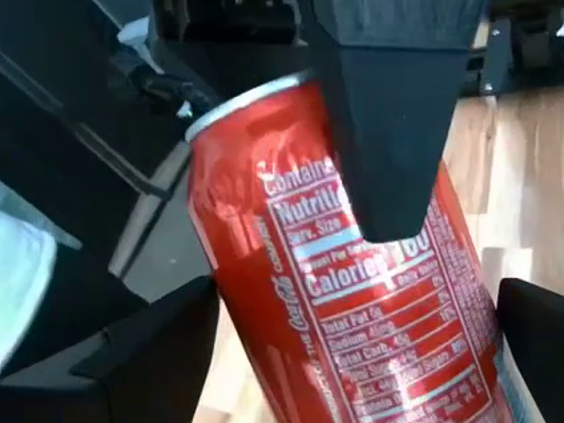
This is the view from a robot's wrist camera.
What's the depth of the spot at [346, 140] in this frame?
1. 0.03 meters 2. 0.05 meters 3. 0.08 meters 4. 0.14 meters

3

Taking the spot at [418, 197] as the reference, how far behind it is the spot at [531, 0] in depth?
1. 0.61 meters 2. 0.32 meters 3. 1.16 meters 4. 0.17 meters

2

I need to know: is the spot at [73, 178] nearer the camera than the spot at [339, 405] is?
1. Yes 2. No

2

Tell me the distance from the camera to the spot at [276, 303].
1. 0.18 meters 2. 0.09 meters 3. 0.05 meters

2

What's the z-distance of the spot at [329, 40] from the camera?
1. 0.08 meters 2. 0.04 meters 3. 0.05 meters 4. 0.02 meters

1

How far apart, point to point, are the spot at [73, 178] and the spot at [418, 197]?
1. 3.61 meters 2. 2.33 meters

2

